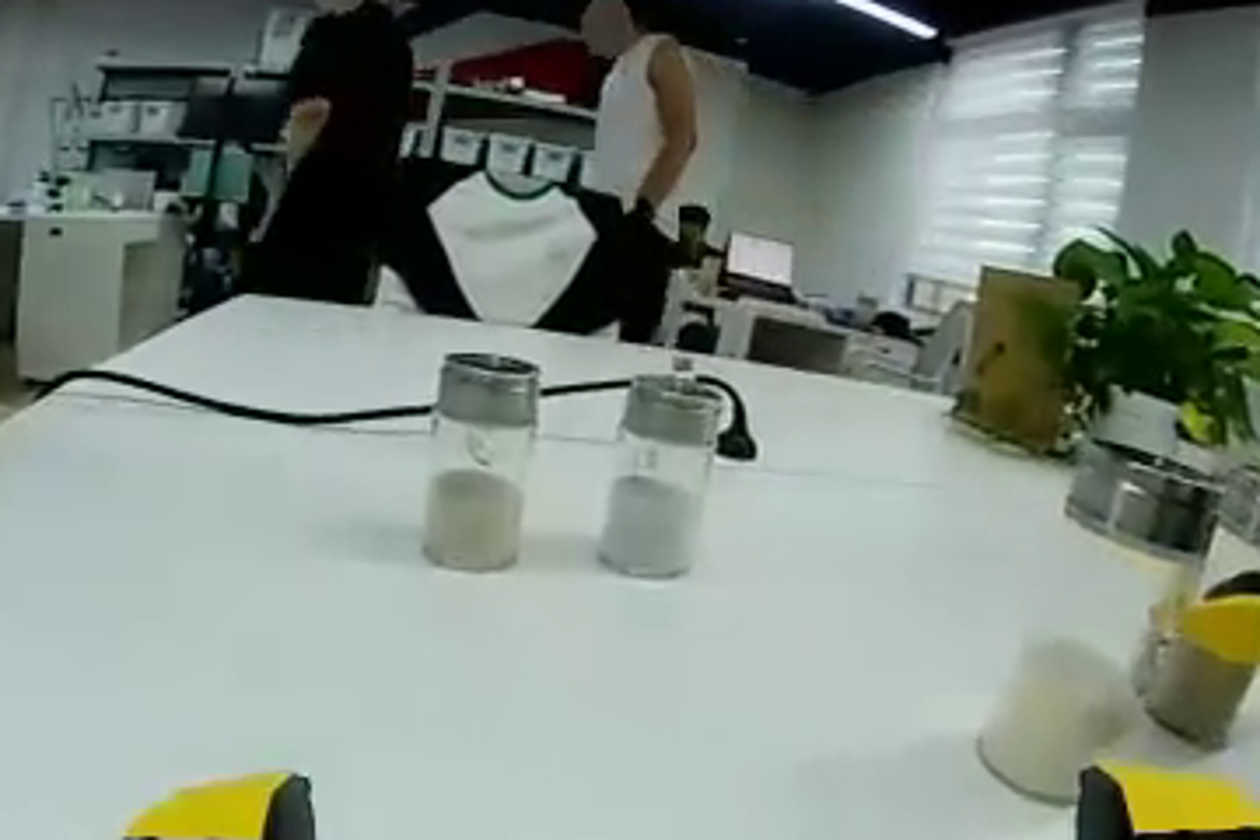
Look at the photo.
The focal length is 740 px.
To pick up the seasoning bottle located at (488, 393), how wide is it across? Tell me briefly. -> The estimated width of the seasoning bottle located at (488, 393) is 41 mm.
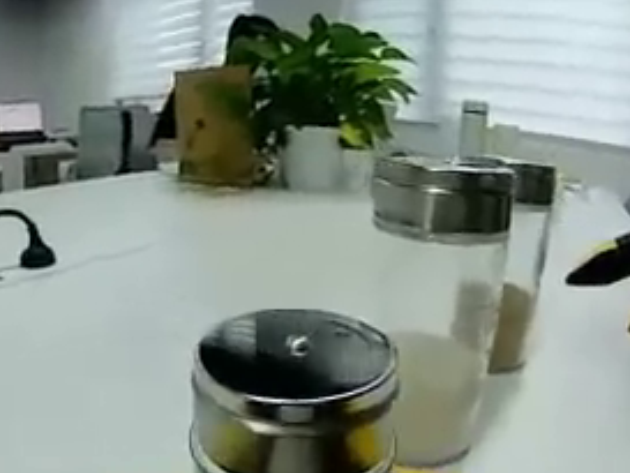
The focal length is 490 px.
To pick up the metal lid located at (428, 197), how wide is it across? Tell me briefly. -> The estimated width of the metal lid located at (428, 197) is 28 mm.
